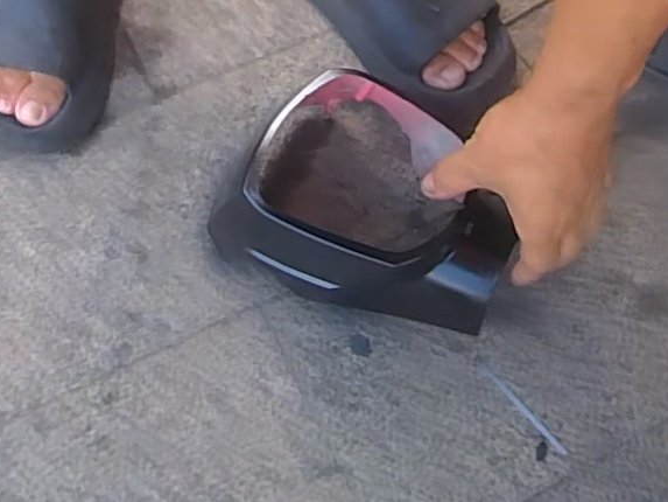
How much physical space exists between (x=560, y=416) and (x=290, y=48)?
36.7 centimetres

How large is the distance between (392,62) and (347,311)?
210 mm

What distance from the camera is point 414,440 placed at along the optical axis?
0.451 m

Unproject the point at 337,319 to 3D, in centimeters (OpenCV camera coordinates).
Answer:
(0.2, 4.9, 48.3)

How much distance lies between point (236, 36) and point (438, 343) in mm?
318

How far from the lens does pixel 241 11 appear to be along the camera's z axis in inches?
23.31

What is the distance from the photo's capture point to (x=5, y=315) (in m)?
0.473

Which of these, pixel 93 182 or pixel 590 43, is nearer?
pixel 590 43

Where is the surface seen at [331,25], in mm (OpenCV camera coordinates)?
(-2, -197, 584)

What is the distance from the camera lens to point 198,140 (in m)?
0.538

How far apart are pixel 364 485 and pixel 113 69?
1.270 ft

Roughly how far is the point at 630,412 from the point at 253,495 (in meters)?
0.263

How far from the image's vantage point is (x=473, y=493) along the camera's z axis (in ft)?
1.437

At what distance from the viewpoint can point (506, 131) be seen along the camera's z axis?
365 millimetres

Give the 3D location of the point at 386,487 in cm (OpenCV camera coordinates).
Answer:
(3.4, 15.4, 43.7)

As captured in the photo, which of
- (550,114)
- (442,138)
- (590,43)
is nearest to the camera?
(590,43)

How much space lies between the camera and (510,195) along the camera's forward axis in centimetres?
37.8

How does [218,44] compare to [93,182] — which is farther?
[218,44]

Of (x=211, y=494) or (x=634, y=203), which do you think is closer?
(x=211, y=494)

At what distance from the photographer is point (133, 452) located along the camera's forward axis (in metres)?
0.440

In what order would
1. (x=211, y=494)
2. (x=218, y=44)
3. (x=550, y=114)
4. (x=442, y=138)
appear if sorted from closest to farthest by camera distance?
(x=550, y=114), (x=211, y=494), (x=442, y=138), (x=218, y=44)

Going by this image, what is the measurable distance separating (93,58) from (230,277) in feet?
0.712

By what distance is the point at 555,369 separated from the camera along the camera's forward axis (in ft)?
1.555
